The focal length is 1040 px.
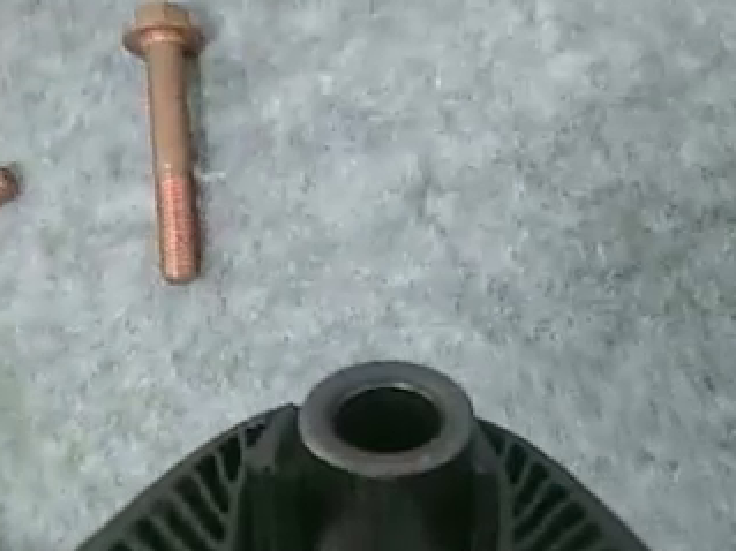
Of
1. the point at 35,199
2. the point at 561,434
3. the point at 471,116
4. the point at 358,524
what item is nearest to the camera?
the point at 358,524

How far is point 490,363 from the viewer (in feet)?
0.769

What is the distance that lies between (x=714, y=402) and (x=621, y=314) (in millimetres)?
28

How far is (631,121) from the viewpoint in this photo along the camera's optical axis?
24.1 centimetres

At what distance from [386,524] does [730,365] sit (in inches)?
4.95

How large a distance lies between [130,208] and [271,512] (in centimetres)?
17.6

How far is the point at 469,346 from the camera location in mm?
237

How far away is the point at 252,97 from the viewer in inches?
10.97

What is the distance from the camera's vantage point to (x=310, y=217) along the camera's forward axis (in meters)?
0.262

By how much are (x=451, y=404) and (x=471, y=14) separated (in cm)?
16.4

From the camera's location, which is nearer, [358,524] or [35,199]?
[358,524]

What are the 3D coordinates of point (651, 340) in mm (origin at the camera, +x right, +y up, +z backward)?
(62, -14, -224)

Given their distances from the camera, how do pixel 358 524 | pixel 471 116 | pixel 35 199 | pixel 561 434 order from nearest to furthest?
pixel 358 524, pixel 561 434, pixel 471 116, pixel 35 199

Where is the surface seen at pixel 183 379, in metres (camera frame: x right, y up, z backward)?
(-0.045, -0.025, -0.259)

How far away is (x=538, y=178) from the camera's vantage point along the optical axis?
0.802 ft

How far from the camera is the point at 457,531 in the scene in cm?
12.1

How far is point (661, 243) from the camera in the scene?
230mm

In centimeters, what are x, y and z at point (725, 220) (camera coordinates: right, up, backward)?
(7.9, 1.2, -22.6)

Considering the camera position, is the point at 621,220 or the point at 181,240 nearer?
the point at 621,220

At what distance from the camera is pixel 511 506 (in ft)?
0.372

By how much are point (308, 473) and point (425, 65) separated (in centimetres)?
16.6

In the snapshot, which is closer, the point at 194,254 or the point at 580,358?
the point at 580,358

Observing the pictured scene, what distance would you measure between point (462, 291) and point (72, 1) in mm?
153
